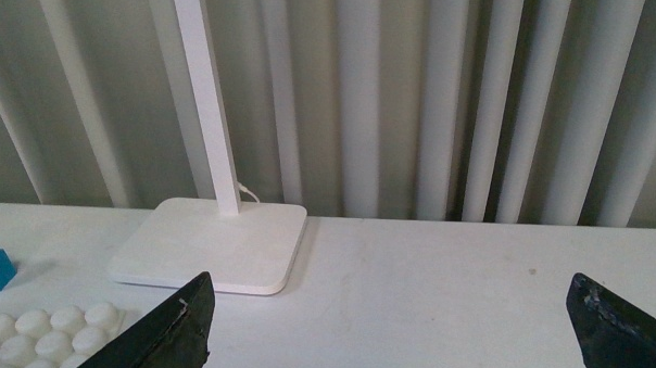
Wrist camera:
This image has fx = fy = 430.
distance gripper fingertips→the white desk lamp seen at column 241, row 241? Answer in a sentence.
=> Distance is 449mm.
